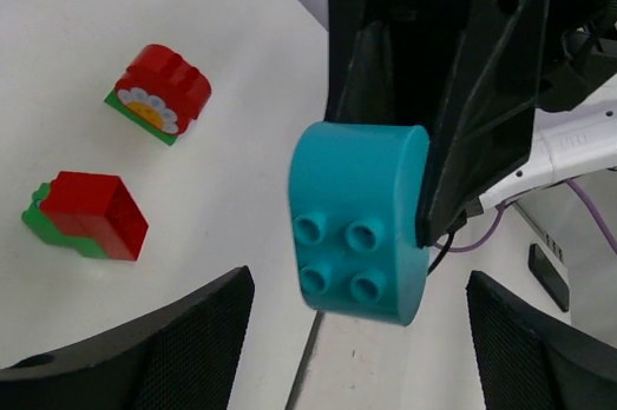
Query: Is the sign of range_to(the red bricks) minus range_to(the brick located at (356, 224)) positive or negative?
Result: positive
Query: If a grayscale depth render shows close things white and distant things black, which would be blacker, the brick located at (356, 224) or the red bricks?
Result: the red bricks
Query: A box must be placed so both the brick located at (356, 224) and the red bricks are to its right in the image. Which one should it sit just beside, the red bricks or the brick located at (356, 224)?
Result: the red bricks
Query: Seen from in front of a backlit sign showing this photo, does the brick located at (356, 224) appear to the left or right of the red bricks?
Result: right
